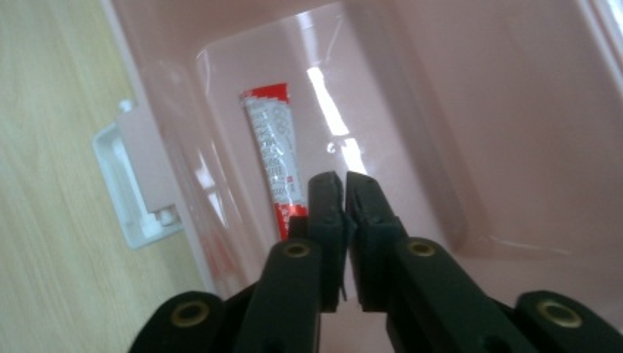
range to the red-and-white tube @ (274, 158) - 21.8 centimetres
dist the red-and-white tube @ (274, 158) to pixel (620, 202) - 17.5 centimetres
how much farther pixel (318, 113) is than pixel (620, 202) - 10.3 centimetres
